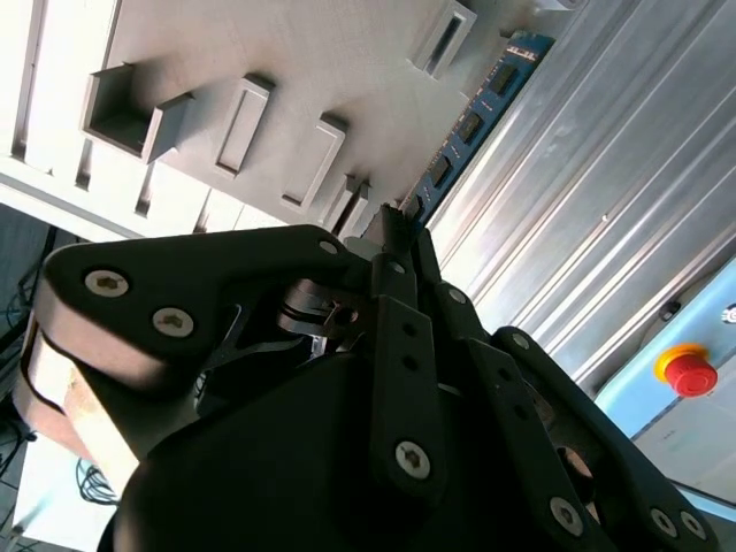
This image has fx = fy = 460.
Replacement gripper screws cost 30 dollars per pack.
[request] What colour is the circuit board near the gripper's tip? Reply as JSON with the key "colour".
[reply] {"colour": "blue"}
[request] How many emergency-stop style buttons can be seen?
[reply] one
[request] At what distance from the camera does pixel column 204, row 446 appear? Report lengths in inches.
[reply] 2.4
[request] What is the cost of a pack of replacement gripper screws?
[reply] 30 dollars
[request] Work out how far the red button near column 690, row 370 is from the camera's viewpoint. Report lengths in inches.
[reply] 11.9
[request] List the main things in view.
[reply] black gripper, circuit board, red button, grey fixture with slots, ridged metal surface, cables
